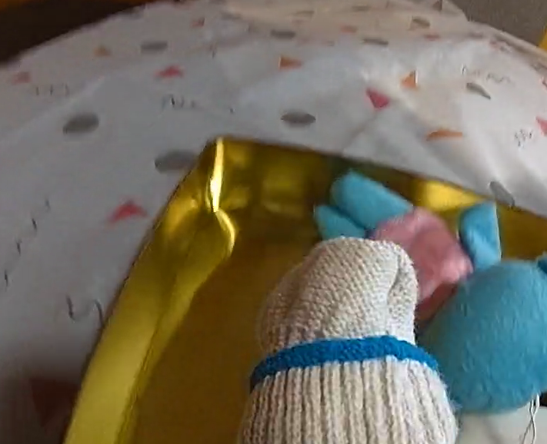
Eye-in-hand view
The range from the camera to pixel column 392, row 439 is three inches.
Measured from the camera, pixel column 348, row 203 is ten inches away.
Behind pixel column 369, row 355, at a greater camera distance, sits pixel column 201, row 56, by fifteen inches.
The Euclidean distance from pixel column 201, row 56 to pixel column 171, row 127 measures five inches.
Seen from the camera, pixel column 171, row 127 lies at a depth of fourteen inches.
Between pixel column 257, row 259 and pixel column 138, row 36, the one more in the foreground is pixel column 257, row 259.
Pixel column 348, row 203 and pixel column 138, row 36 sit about sixteen inches from each other.
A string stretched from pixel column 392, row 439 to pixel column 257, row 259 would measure seven inches.
